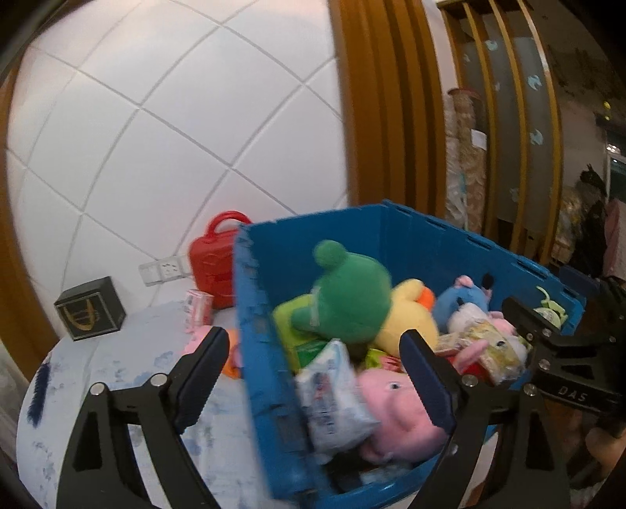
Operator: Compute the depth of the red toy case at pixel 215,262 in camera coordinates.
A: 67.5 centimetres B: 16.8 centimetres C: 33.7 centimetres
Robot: A
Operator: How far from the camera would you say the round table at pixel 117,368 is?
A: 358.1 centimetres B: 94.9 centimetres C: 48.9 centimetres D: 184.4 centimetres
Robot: C
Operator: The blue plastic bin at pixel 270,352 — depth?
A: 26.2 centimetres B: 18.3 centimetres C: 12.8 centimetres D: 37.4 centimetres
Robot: B
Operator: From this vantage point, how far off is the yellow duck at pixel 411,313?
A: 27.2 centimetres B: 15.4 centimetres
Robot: A
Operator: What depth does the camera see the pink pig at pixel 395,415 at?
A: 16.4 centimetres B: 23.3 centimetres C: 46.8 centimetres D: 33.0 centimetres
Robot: A
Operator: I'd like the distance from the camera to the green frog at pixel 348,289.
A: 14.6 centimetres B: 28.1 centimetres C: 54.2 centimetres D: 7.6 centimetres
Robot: B
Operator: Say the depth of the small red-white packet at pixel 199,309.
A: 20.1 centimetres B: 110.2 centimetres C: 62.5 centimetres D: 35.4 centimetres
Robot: C
